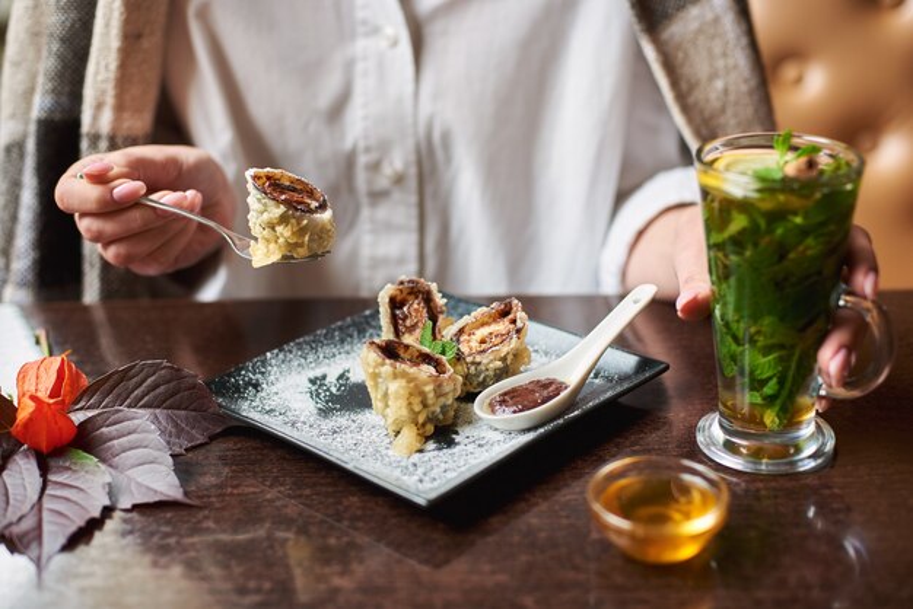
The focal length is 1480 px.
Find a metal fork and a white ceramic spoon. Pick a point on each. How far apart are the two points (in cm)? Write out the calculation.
Metal fork: pixel (225, 232), depth ≈ 73.4 cm
White ceramic spoon: pixel (565, 367), depth ≈ 70.1 cm
Difference across the image ≈ 17.9 cm
Depth difference = 73.4 - 70.1 = 3.3 cm
Total distance = √(difference across the image² + depth difference²) = √(17.9² + 3.3²) = 18.2 cm
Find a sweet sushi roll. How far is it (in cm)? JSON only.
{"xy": [409, 391], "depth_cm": 64.9}
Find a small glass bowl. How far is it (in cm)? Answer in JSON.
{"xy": [658, 506], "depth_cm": 59.0}
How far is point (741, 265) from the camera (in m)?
0.61
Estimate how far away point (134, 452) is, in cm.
63.7
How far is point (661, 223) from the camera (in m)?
0.91
